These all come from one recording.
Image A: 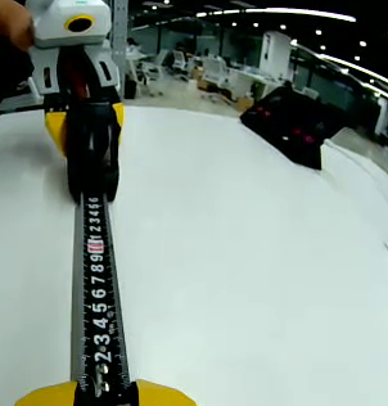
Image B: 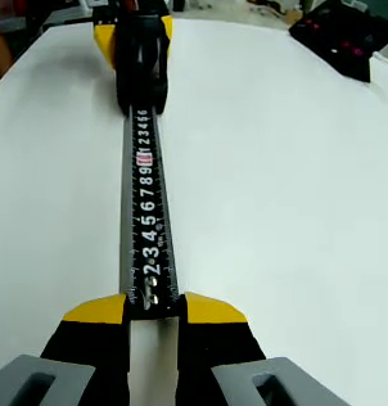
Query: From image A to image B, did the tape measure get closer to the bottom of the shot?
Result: no
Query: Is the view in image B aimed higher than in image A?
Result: no
